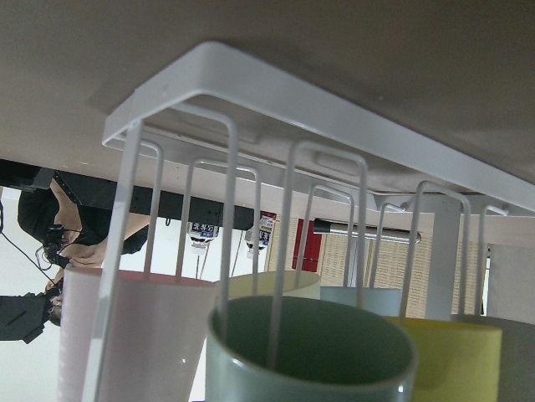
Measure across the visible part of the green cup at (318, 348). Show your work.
Real size ≈ 6.9 cm
Opposite edges: (207, 348), (415, 348)
Size in the image = 415 - 207 = 208 px
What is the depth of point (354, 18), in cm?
8.4
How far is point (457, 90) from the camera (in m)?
0.111
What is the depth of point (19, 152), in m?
0.439
